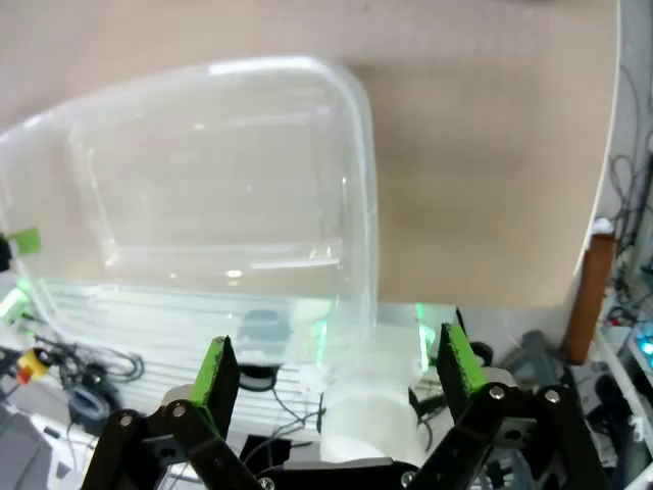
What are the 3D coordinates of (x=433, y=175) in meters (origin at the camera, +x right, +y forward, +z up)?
(0.087, 0.290, 0.063)

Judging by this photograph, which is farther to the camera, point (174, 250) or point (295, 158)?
point (174, 250)

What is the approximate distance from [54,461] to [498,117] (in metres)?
1.30

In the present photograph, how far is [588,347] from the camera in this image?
4.381 feet

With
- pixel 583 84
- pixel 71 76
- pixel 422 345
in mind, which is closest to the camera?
pixel 583 84

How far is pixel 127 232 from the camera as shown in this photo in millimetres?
350

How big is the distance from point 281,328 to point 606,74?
404 mm

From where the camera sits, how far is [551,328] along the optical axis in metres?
1.40

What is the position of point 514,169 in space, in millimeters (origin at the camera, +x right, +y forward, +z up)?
(157, 278, 69)

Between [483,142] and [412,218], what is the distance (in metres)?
0.09

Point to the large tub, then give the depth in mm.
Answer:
(194, 163), 307 mm

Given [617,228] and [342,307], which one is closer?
[342,307]

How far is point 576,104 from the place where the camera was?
241 millimetres

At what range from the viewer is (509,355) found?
145.9 cm

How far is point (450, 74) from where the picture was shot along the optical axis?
0.25 meters

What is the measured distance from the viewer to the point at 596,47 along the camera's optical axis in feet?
0.70

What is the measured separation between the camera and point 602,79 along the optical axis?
0.22m

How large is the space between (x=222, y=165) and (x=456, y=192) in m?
0.20
